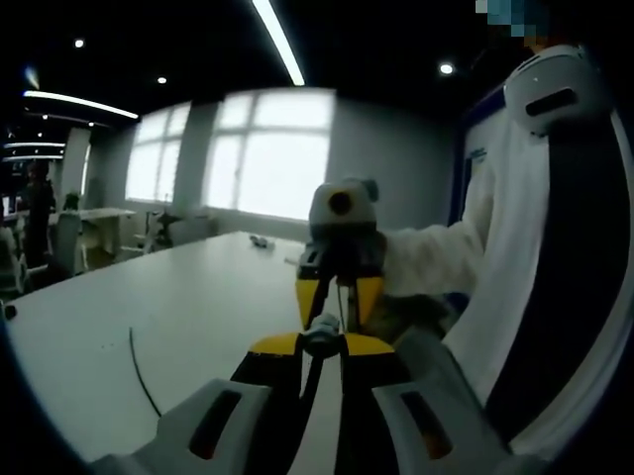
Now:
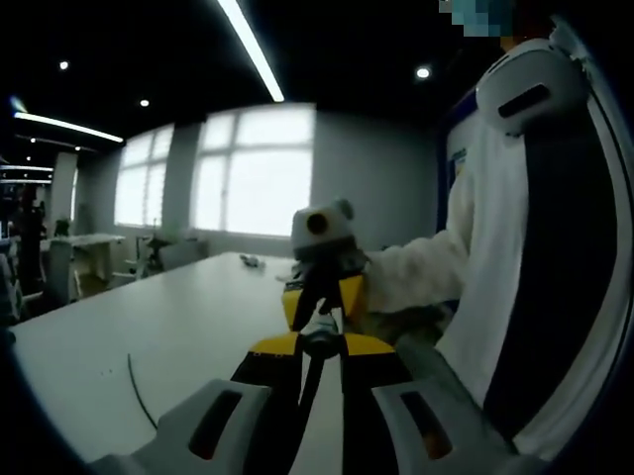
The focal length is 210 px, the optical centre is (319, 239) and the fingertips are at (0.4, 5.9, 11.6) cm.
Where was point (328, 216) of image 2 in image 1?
[353, 196]
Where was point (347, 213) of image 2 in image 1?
[372, 194]
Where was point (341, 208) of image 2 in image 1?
[366, 188]
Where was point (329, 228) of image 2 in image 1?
[352, 209]
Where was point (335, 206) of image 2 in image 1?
[360, 186]
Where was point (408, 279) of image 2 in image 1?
[421, 264]
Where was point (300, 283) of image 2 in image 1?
[315, 270]
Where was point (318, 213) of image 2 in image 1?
[342, 192]
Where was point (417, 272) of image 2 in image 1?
[431, 259]
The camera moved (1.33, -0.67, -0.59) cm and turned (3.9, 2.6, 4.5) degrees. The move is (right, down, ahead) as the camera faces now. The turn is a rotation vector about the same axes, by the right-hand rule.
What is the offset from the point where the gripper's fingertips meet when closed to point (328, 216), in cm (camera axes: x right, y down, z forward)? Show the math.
Same point in image 1: (353, 196)
Lens distortion: too large to triangulate
Estimated depth ≈ 24.1 cm
Right of the camera = (x - centre x) * depth / focal length = (328 - 319) * 24.1 / 210 = 1.0 cm
Down from the camera = (y - centre y) * depth / focal length = (216 - 239) * 24.1 / 210 = -2.6 cm
Offset = (right, down, depth) - fingertips = (1.0, -2.6, 24.1) - (0.4, 5.9, 11.6) = (0.6, -8.5, 12.5) cm
Between the fingers? no
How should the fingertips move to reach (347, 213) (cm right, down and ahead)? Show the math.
Same point in image 1: (372, 194)
Lens distortion: too large to triangulate
Estimated depth ≈ 26.4 cm
Right of the camera = (x - centre x) * depth / focal length = (347 - 319) * 26.4 / 210 = 3.5 cm
Down from the camera = (y - centre y) * depth / focal length = (213 - 239) * 26.4 / 210 = -3.3 cm
Offset = (right, down, depth) - fingertips = (3.5, -3.3, 26.4) - (0.4, 5.9, 11.6) = (3.1, -9.2, 14.8) cm
Between the fingers? no
